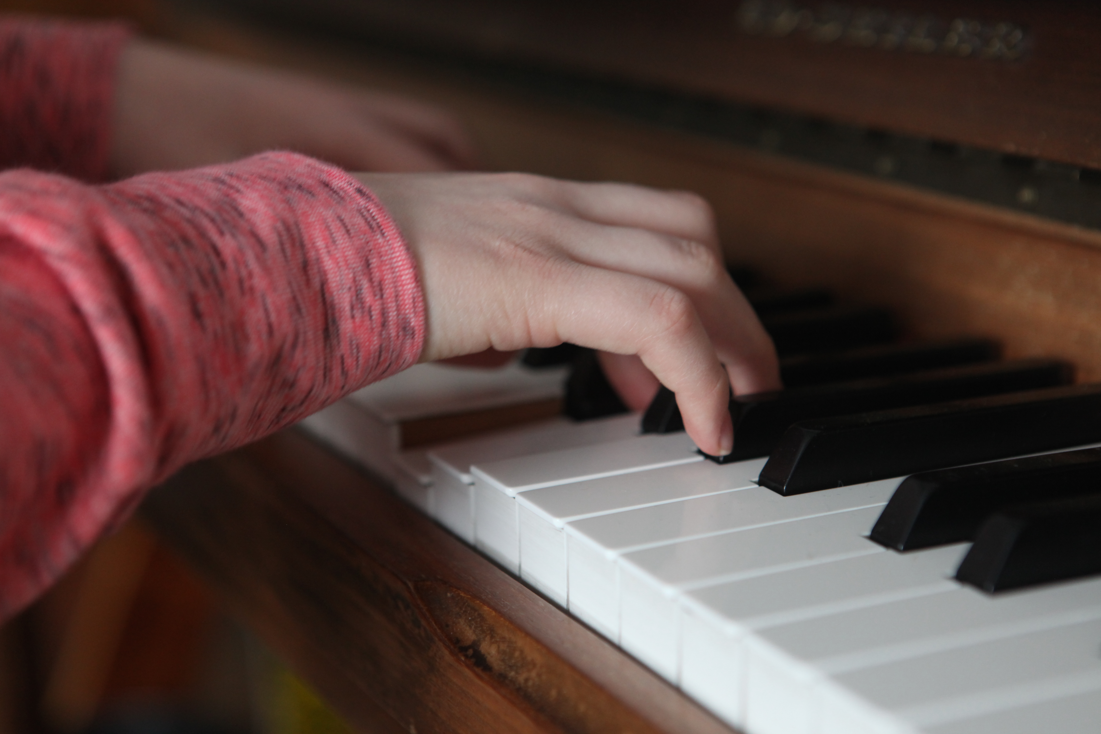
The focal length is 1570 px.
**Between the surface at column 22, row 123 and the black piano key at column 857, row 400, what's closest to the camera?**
black piano key at column 857, row 400

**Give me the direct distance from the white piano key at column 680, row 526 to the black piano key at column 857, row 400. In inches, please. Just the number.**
3.0

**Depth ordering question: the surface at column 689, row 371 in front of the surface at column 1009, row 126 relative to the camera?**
yes

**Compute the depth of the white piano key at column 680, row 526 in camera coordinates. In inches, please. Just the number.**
13.3

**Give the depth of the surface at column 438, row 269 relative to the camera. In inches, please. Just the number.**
14.1

